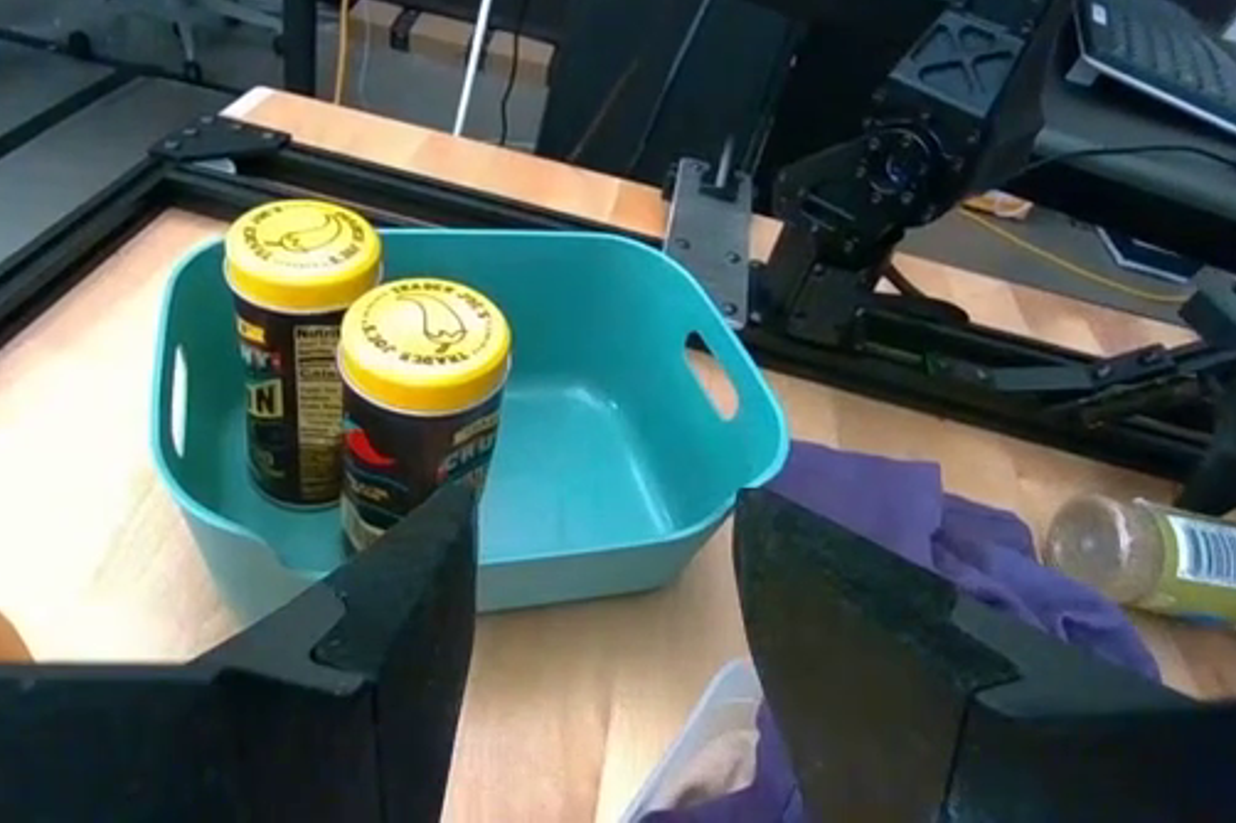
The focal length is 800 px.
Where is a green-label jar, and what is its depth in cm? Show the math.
Location: (1160, 555)
Edge pixels: (1161, 615), (1184, 509)
Size in the image = sqrt((1184 - 1161)^2 + (615 - 509)^2) = 108 px
Actual size: about 4.5 cm
Distance from the camera = focal length * actual size / size in the image = 800 * 4.5 / 108 = 33.3 cm
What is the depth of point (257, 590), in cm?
24.0
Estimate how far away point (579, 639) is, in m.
0.290
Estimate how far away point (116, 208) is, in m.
0.413
